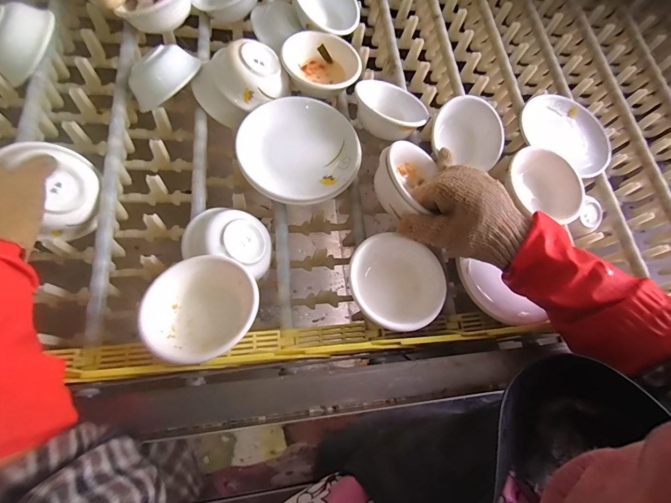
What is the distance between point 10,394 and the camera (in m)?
0.229

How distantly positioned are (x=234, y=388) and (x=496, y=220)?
1.084ft

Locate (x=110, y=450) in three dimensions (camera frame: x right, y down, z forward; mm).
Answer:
(-155, 137, 231)

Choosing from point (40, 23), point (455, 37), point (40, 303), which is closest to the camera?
point (40, 303)

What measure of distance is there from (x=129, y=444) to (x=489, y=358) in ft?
1.222

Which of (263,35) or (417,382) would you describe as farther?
(263,35)

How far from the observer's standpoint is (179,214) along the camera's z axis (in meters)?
0.477

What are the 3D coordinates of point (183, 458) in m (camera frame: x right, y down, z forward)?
(-0.140, 0.192, 0.310)

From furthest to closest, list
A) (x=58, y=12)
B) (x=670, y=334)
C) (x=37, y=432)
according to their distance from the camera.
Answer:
(x=58, y=12)
(x=670, y=334)
(x=37, y=432)

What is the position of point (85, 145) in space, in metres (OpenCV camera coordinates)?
(-0.354, -0.150, 0.478)

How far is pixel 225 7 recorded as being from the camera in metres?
0.541

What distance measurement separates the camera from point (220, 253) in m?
0.375

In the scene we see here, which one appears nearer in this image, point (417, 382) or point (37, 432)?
point (37, 432)

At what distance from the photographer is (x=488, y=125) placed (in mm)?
489

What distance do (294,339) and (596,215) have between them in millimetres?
474

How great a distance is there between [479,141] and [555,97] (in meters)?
0.170

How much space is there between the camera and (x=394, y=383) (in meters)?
0.369

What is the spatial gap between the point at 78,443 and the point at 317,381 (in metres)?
0.204

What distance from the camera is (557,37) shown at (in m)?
0.653

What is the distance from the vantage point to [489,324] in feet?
1.361

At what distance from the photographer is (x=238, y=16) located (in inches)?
21.83

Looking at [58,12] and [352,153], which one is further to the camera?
[58,12]

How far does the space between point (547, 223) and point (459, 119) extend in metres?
0.206
